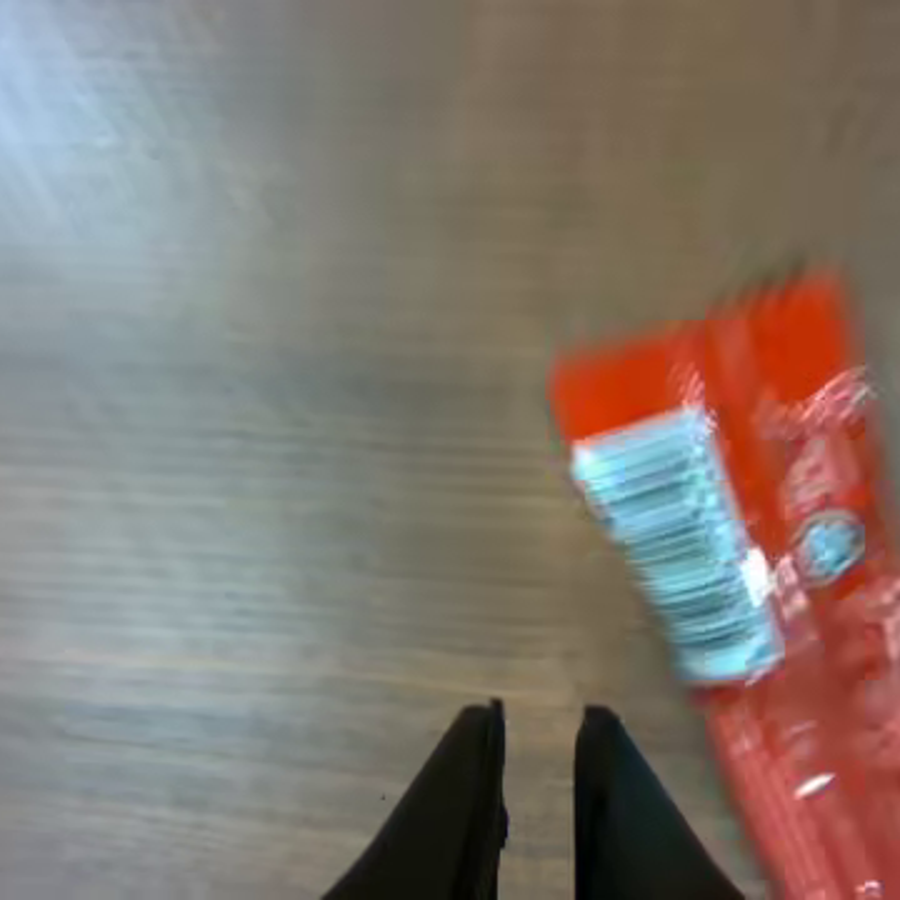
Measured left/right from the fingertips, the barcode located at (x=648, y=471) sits 1.3 centimetres to the right.
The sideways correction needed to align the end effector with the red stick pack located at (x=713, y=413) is 2.0 centimetres to the right.
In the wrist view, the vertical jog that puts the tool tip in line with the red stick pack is 3.6 centimetres up.
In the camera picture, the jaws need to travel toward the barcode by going up.
